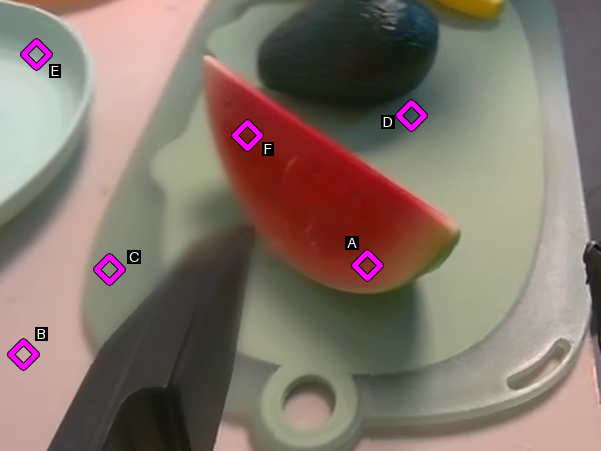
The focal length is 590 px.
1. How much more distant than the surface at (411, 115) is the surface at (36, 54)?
Looks like 2.3 inches.
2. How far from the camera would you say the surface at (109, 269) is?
About 10.5 inches.
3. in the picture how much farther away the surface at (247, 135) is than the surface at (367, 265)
Around 1.3 inches, I think.
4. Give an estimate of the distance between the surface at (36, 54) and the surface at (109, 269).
About 6.6 inches, straight-line.
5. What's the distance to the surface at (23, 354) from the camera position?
That's 9.7 inches.
